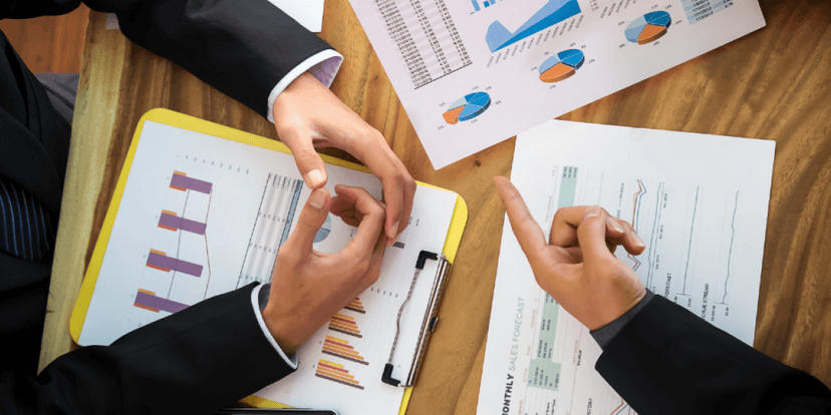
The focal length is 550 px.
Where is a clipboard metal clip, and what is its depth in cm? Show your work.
Pixel: (425, 322)
Endpoints: (397, 385), (440, 255)
Span in pixels = √((440 - 397)² + (385 - 255)²) = 137 px
Actual span ≈ 11.5 cm
Distance = focal length · actual span / span in pixels = 550 · 11.5 / 137 = 46.2 cm
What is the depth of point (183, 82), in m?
0.497
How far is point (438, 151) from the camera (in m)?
0.480
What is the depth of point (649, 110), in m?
0.466
